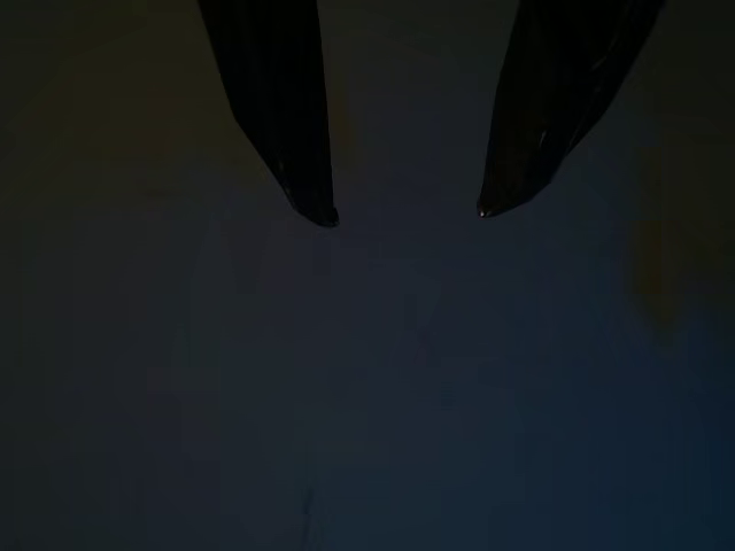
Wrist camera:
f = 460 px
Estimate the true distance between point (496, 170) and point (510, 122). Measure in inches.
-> 0.5 in.
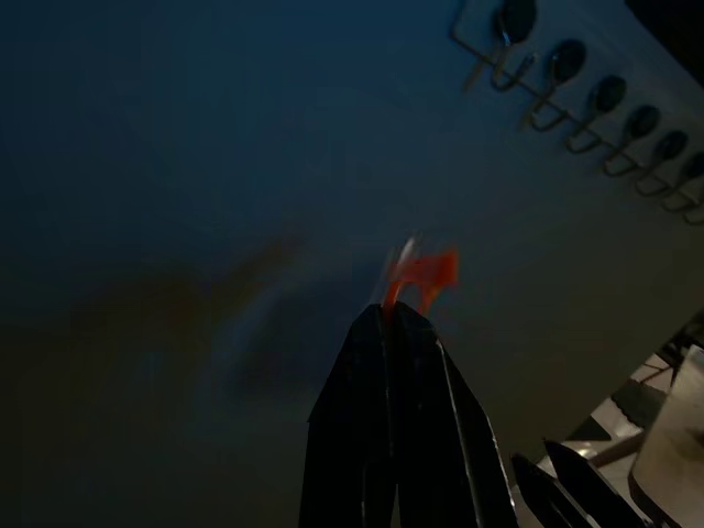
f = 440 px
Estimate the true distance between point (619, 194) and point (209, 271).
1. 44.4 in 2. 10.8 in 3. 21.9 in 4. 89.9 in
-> 2
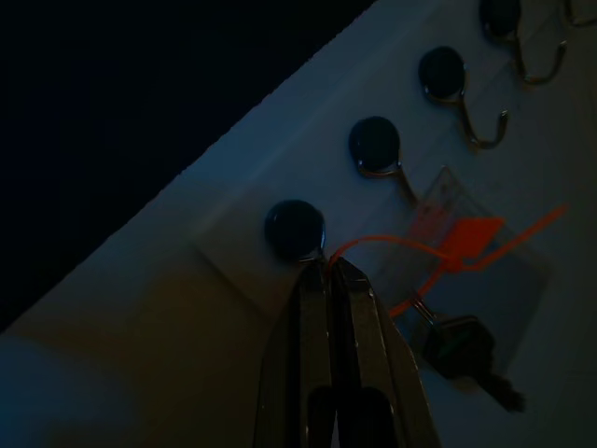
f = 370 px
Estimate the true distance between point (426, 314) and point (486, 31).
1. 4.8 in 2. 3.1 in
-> 1
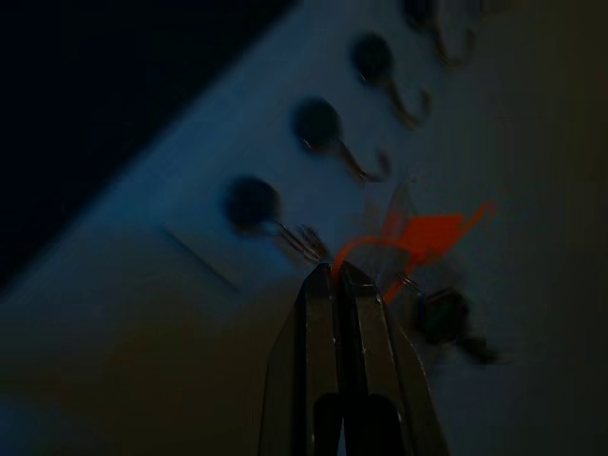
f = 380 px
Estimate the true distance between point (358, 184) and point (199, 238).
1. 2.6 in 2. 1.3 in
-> 1
